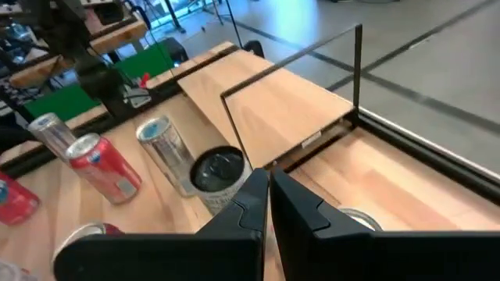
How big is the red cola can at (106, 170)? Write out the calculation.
True span ~ 12.8 cm
Edge pixels: (76, 140), (132, 196)
Span in the image = sqrt((132 - 76)**2 + (196 - 140)**2) = 79 px
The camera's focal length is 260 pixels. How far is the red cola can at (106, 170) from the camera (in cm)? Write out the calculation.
Distance = focal length * true span / span in the image = 260 * 12.8 / 79 = 42.1 cm
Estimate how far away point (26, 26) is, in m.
0.406
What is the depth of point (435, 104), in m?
1.542
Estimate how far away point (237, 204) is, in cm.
7.3
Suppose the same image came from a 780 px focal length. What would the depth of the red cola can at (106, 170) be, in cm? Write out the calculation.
Distance = focal length * true span / span in the image = 780 * 12.8 / 79 = 126.4 cm
